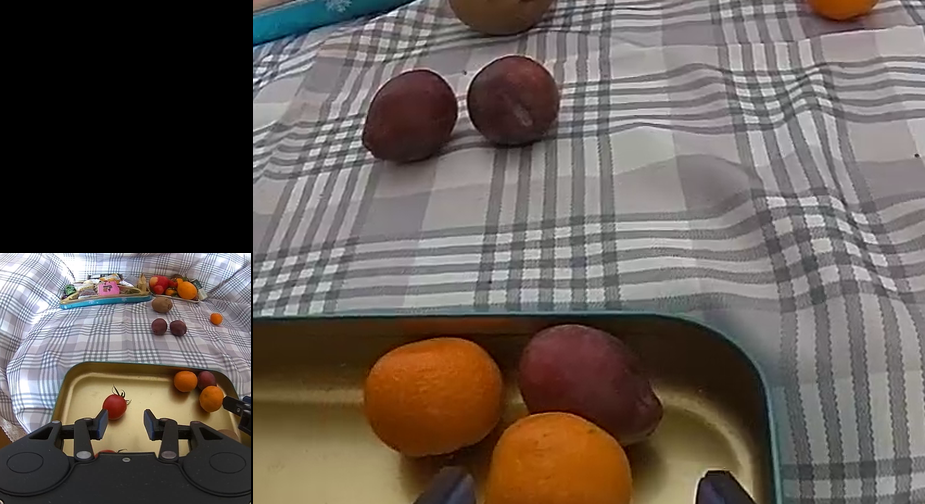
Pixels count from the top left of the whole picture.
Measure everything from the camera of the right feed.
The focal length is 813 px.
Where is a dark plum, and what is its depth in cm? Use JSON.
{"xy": [590, 379], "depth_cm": 22.7}
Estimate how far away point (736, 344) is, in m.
0.227
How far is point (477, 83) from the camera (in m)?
0.321
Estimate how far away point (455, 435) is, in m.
0.236
